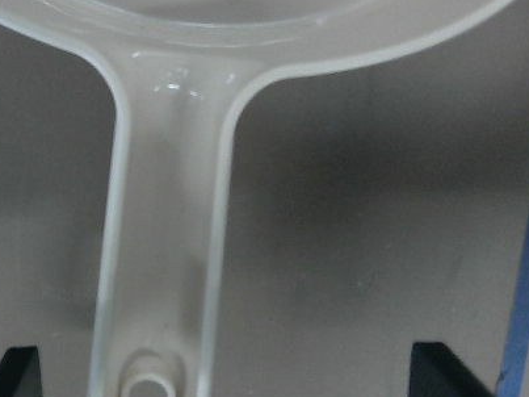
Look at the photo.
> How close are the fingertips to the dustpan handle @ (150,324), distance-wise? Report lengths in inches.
0.8 in
